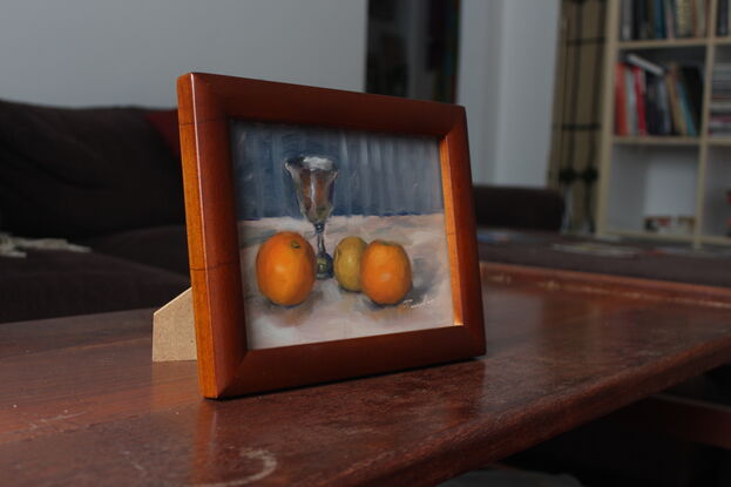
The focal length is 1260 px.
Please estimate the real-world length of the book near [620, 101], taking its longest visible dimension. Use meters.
0.20 m
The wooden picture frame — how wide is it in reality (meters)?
0.21 m
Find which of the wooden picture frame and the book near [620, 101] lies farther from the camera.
the book
